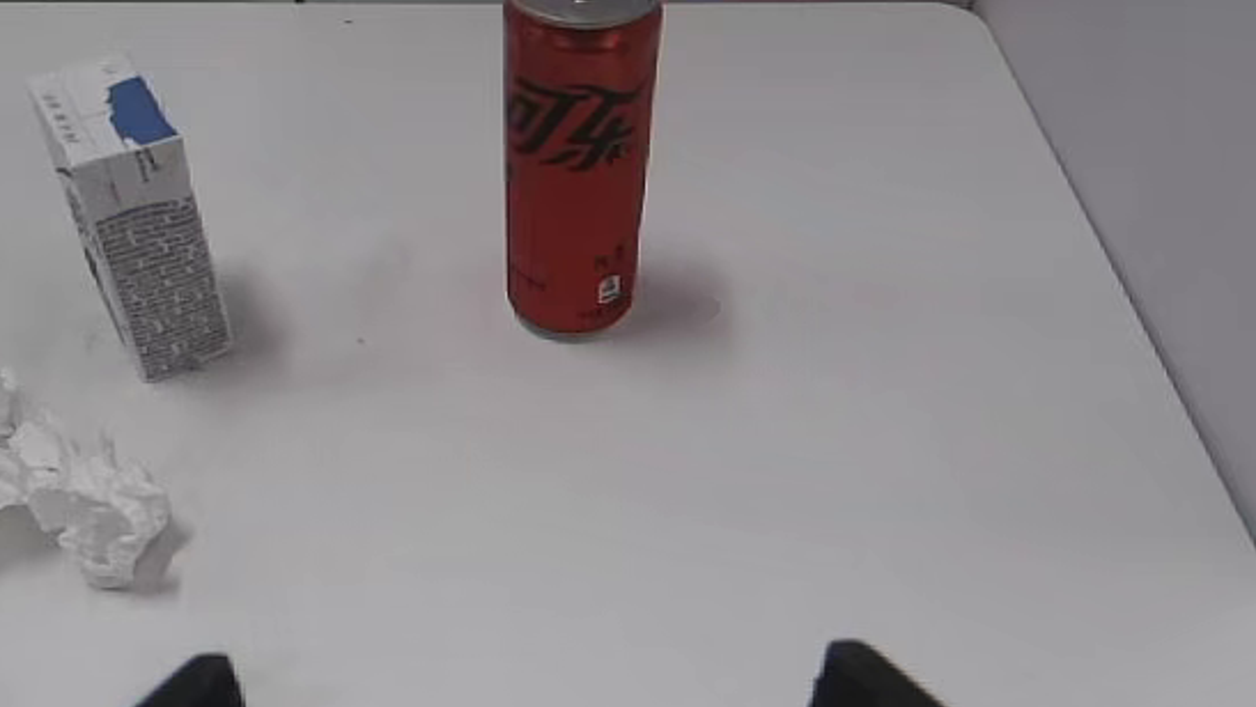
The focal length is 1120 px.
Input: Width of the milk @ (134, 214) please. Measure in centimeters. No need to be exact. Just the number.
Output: 4
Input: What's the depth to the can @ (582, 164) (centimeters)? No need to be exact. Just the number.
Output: 41
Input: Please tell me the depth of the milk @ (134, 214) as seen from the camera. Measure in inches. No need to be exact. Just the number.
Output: 16
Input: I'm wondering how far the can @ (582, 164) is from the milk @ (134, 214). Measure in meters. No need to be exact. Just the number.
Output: 0.16
